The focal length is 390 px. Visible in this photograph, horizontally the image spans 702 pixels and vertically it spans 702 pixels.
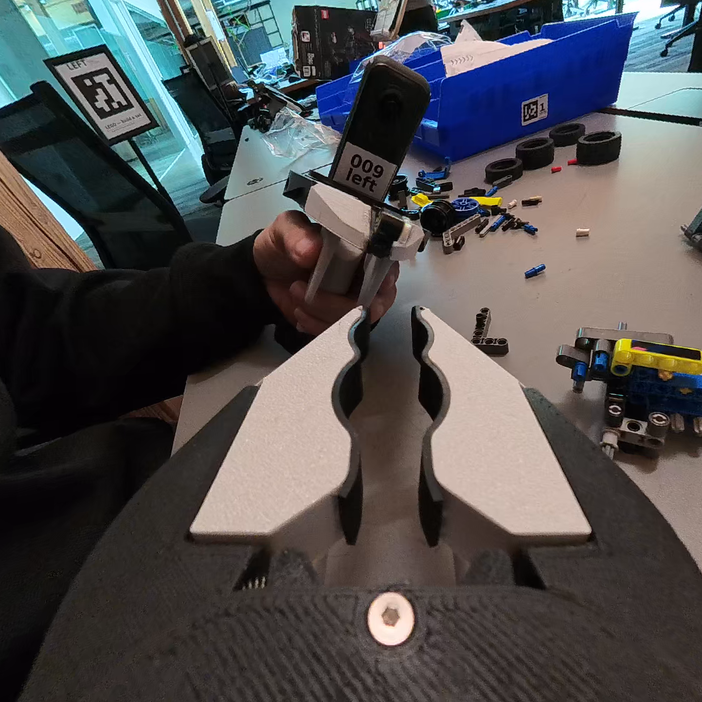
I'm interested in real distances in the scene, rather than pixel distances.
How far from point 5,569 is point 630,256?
1.311 feet

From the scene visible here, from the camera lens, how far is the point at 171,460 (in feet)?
0.261

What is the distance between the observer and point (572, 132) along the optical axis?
1.488 feet

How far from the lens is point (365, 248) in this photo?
14.9cm

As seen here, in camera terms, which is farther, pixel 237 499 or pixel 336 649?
pixel 237 499

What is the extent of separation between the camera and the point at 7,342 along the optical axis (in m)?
0.304

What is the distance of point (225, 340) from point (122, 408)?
10.2cm

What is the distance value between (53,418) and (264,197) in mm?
490

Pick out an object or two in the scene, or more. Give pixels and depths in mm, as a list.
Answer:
- model (647, 388): 157 mm
- blue bin (505, 91): 491 mm
- small dark L-beam (485, 333): 251 mm

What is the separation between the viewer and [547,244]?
0.314 meters

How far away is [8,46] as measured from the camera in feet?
13.241

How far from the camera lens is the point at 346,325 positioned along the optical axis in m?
0.118

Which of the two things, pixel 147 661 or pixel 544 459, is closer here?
pixel 147 661

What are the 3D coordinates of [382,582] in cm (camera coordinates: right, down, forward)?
(1.4, 9.6, 16.5)

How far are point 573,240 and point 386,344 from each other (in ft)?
0.599

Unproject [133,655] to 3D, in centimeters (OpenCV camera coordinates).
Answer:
(-2.5, 3.6, 5.0)

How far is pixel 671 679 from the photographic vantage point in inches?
1.64

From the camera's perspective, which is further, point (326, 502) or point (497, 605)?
point (326, 502)
